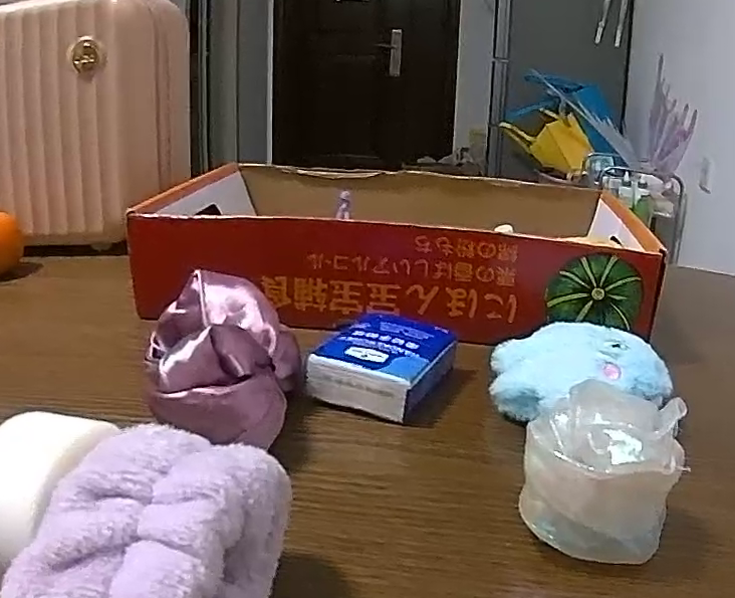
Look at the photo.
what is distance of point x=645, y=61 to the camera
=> About 103.0 in.
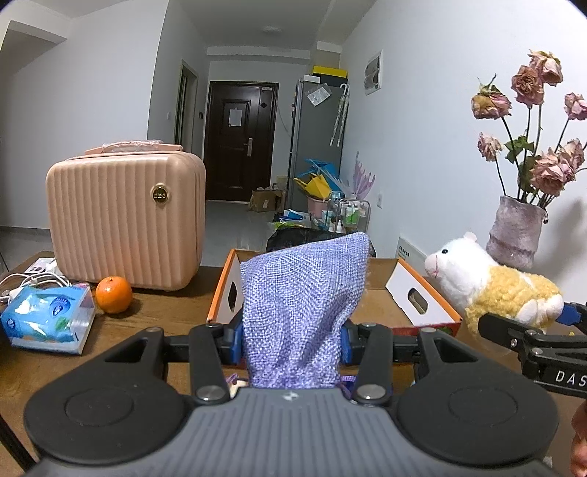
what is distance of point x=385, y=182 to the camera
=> About 70.0 in.
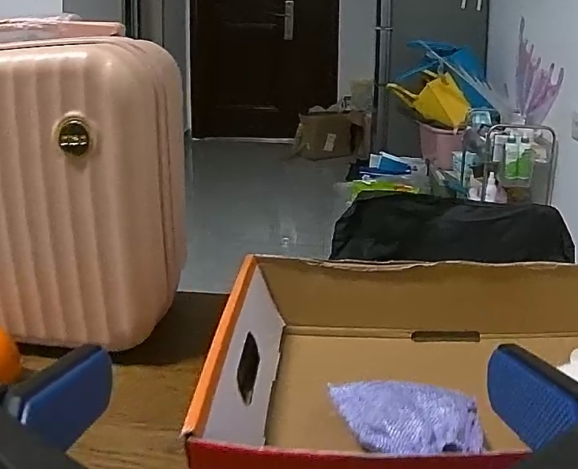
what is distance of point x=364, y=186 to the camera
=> About 108.6 in.
